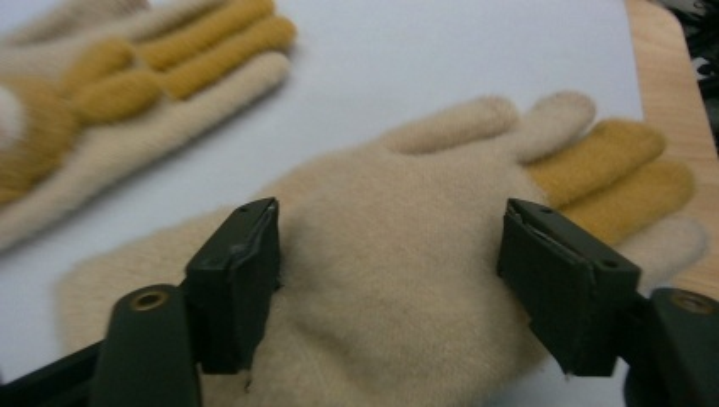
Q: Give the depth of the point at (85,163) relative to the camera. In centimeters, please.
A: 12.5 centimeters
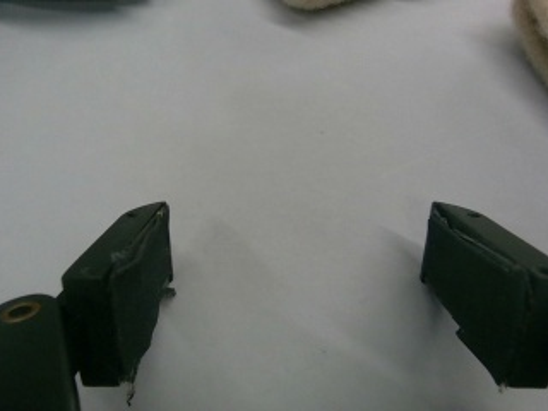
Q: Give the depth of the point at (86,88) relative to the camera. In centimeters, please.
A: 14.2 centimeters
